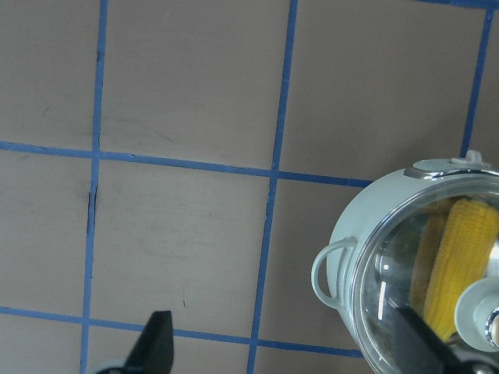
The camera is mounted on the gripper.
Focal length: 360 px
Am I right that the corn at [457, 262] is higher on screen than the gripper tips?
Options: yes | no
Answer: yes
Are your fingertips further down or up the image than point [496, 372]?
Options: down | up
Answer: up
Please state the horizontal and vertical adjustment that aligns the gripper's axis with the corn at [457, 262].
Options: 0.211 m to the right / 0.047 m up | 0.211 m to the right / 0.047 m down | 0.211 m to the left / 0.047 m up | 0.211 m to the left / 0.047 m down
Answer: 0.211 m to the right / 0.047 m down
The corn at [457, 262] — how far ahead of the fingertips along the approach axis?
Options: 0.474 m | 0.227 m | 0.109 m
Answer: 0.227 m
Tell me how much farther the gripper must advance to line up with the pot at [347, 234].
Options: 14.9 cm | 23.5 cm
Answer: 23.5 cm
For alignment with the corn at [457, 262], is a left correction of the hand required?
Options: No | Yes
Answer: No
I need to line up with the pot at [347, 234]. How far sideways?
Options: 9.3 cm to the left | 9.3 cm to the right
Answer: 9.3 cm to the right
